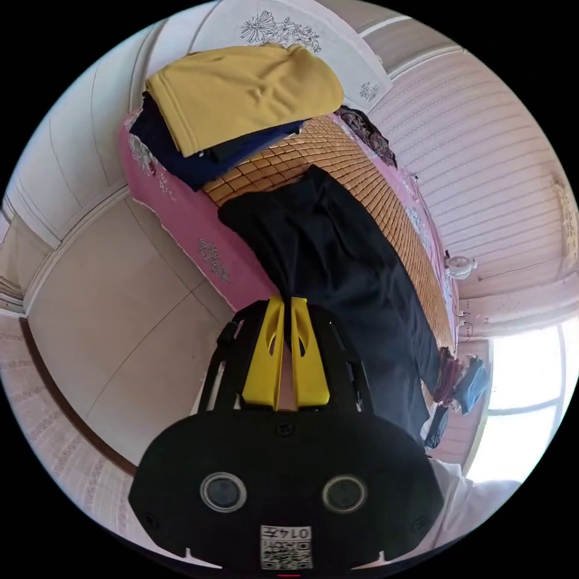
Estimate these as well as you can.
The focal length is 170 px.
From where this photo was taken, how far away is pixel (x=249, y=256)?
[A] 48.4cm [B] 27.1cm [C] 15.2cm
B
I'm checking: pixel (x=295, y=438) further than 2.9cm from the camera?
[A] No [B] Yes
B
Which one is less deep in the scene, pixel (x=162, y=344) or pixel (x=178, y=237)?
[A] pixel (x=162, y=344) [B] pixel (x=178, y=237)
B
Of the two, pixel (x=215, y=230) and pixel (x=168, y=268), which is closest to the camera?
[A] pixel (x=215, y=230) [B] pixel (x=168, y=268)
A
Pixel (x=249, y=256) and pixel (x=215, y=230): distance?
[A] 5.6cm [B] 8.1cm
B
